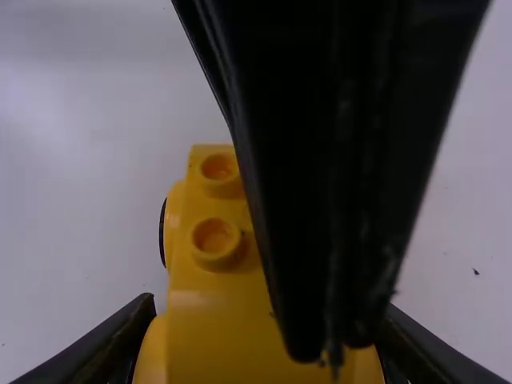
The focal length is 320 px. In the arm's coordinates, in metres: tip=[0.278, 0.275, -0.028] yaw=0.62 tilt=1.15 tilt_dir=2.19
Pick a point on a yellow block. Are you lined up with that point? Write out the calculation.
Yellow block: pixel (218, 335)
Spot straight below the gripper: (259, 310)
Gap right in the picture ≈ -0.008 m
Gap up in the picture ≈ -0.016 m
Picture right, in the arm's axes = (cos(yaw), sin(yaw)) = (cos(0.62), sin(0.62)) = (0.814, 0.581)
Picture up, in the arm's axes = (-sin(yaw), cos(yaw)) = (-0.581, 0.814)
Move = gap right · picture right + gap up · picture up = -0.008 · (0.814, 0.581) + (-0.016) · (-0.581, 0.814) = (0.003, -0.018) m
Goal = tip + move = (0.278, 0.275) + (0.003, -0.018) = (0.281, 0.257) m
Length of the move = √(0.003² + (-0.018)²) = 0.018 m
Lined up (within 0.02 m)? 0.018 < 0.02, so yes
